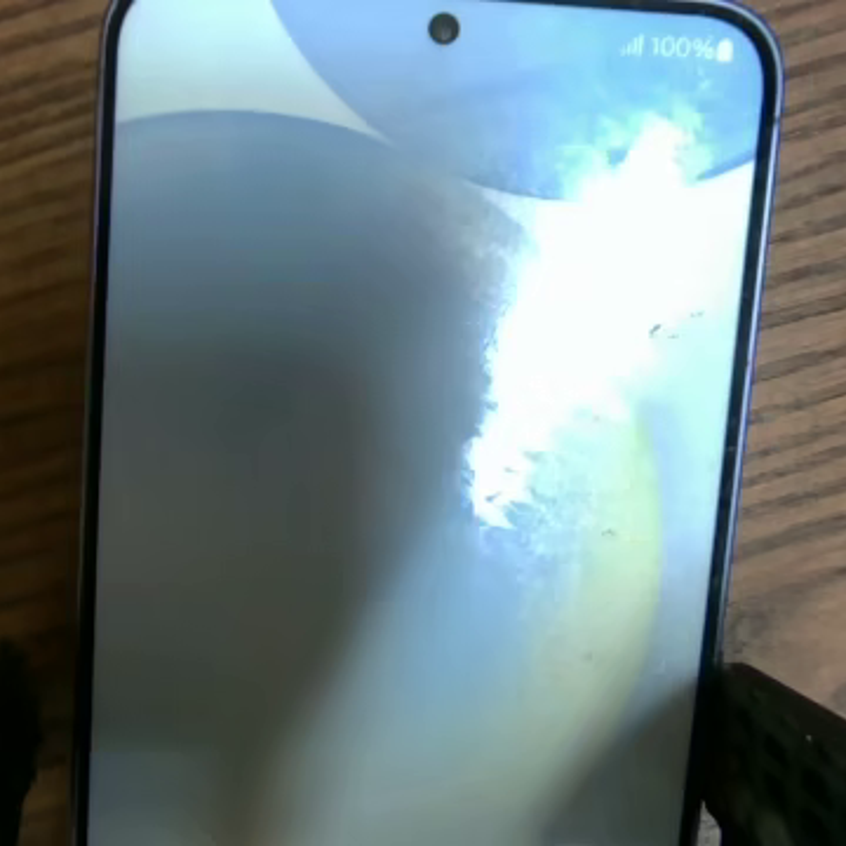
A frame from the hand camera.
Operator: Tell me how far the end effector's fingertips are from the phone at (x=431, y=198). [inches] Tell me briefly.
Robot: About 2.4 inches.
